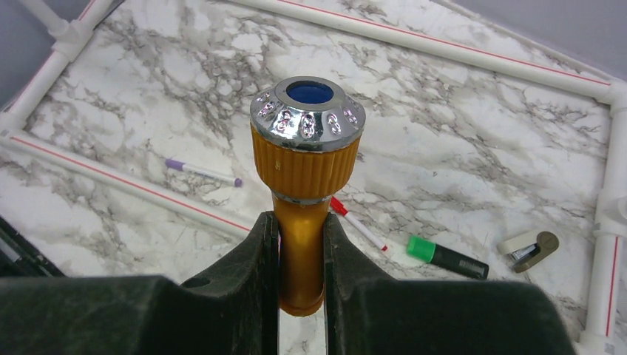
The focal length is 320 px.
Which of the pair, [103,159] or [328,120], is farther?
[103,159]

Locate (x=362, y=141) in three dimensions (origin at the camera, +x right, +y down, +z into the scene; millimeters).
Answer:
(72, -57, 486)

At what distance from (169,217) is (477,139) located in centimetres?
46.9

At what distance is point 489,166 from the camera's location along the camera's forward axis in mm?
463

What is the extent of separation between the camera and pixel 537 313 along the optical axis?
1.25 inches

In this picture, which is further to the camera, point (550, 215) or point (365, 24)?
point (365, 24)

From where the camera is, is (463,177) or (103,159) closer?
(463,177)

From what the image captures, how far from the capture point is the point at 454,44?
52.0 centimetres

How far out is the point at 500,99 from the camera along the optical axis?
49.6 cm

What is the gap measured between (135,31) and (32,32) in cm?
17.1

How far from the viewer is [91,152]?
20.02 inches

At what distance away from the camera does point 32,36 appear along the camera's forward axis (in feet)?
1.845

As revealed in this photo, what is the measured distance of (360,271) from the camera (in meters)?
0.082

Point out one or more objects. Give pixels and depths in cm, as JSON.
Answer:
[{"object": "green-capped black marker", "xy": [444, 255], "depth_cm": 41.3}]

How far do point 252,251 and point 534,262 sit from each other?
0.427 metres

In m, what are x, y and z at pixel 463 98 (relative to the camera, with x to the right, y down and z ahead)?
(0.233, -0.126, 0.500)

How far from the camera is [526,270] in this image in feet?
1.297
